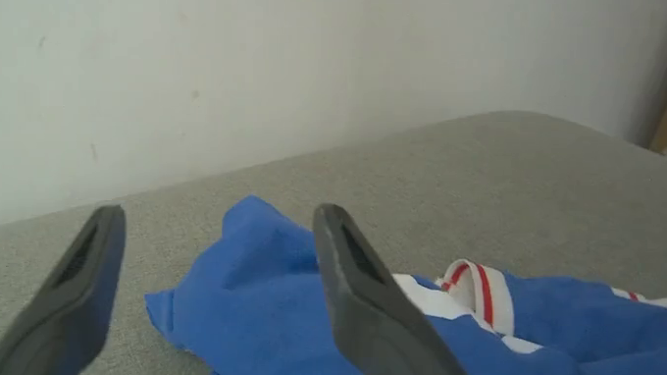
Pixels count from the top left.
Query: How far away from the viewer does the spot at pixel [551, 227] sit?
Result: It's 41.0 cm away.
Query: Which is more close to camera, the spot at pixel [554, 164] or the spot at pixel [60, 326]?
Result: Going with the spot at pixel [60, 326].
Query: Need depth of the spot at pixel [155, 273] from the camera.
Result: Approximately 30.6 cm.
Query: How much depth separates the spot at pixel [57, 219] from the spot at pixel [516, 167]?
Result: That's about 14.3 cm.
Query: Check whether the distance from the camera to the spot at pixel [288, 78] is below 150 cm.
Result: yes
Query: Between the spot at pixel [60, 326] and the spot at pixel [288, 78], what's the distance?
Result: Roughly 54.0 cm.
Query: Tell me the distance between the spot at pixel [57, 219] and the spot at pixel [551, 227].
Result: 38.3 cm or so.
